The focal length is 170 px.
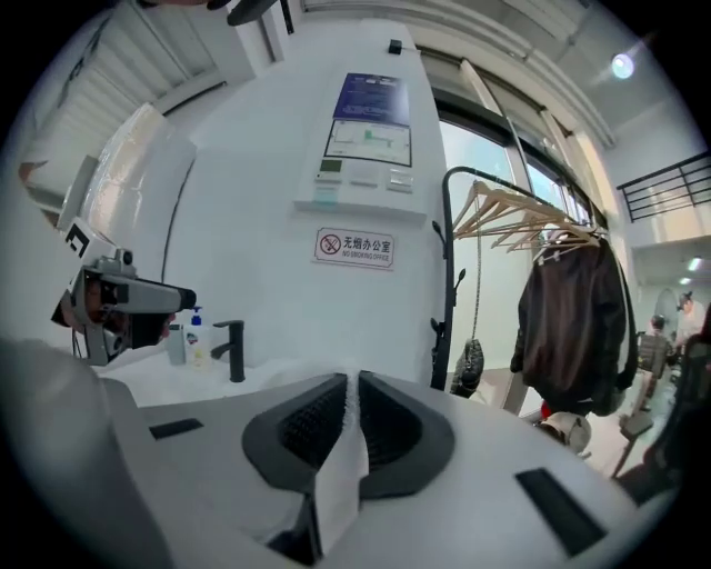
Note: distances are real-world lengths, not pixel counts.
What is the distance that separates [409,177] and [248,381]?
2.656ft

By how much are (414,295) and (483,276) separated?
53.8 centimetres

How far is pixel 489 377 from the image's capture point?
2.836 ft

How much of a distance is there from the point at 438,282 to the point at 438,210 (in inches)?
9.27

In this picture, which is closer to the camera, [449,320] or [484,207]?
[449,320]

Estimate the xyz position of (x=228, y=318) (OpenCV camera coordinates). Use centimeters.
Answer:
(-43.5, 10.2, 49.7)

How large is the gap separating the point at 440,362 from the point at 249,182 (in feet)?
2.91

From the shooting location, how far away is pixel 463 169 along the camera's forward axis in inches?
17.80

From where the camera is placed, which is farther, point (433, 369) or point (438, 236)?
point (438, 236)

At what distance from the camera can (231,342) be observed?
1.273ft

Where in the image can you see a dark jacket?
[572,322]

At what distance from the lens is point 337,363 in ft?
1.63

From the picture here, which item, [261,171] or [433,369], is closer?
[433,369]

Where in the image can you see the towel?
[339, 479]

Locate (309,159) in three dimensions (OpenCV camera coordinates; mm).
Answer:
(-151, -442, 477)

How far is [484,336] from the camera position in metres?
0.78

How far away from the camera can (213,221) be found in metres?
0.50

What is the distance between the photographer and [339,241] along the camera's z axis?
1.696ft

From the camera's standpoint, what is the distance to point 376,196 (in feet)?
1.55
